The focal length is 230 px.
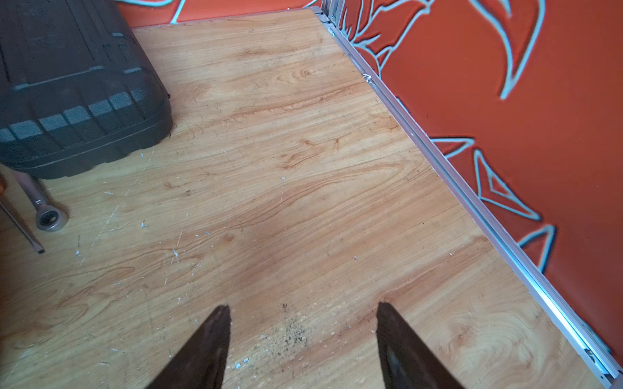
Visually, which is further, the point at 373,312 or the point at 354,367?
the point at 373,312

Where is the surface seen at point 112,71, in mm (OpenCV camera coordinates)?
(-182, -105, 203)

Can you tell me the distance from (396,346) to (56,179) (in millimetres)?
317

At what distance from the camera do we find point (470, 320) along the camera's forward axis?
9.15 inches

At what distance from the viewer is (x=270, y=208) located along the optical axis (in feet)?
0.807

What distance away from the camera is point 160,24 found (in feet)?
1.182

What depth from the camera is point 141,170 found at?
239 millimetres

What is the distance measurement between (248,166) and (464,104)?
12.39 inches

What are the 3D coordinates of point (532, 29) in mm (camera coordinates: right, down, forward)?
(236, -165, 249)

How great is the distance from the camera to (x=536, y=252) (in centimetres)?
32.7

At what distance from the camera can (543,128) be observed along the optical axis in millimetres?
273

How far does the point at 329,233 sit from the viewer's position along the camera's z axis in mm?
246

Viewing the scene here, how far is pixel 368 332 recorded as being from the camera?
212mm

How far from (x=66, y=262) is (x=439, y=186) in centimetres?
38.7

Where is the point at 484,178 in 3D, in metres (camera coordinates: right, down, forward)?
(0.254, -0.023, 0.351)

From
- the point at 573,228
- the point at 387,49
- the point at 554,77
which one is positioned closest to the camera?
the point at 554,77

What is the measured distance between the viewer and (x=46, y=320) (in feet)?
0.577

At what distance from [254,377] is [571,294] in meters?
0.394

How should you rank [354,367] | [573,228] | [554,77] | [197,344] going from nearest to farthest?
[197,344]
[354,367]
[554,77]
[573,228]

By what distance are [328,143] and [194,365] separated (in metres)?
0.259

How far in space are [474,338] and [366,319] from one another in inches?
4.09

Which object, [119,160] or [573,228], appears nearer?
[119,160]

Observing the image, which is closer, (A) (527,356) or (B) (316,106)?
(A) (527,356)
